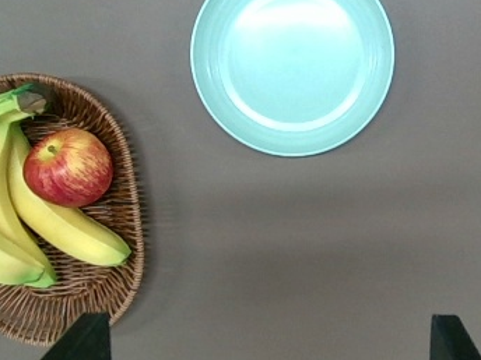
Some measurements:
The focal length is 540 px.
If you swept your gaze across the photo from one side edge to the other, which edge, left or right, should you start from to reach the brown wicker basket near x=32, y=317 as early as possible?
[A] left [B] right

A

If you counted objects on each side of the photo's vertical midline, which side's count, right or left, would leave out the red-yellow apple near x=67, y=170?
[A] right [B] left

A

If a slot were cut just big enough for the red-yellow apple near x=67, y=170 to pass through lying flat, could the mint-green plate near x=291, y=45 also pass through it?
[A] yes [B] no

B

